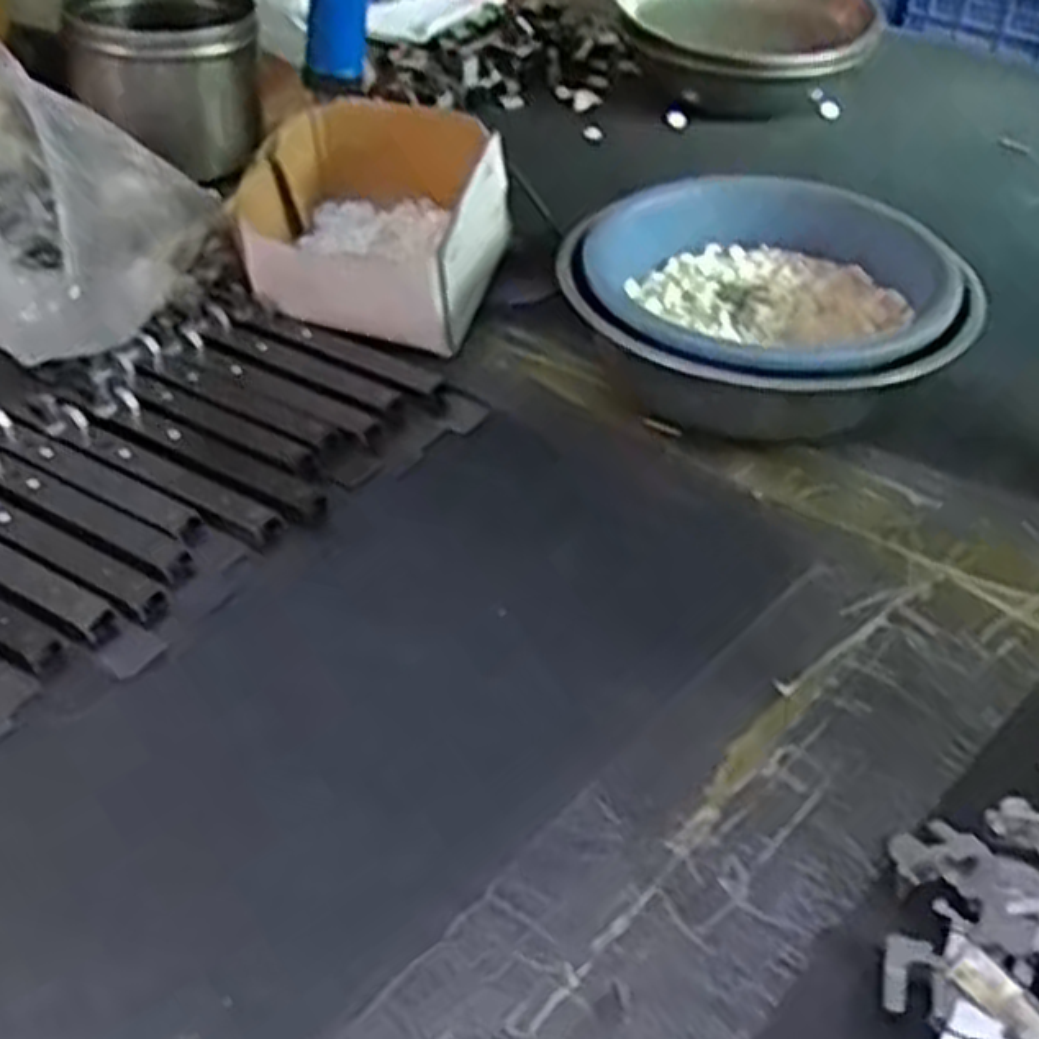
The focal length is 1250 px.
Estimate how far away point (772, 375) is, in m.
0.662
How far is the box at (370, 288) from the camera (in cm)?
76.6
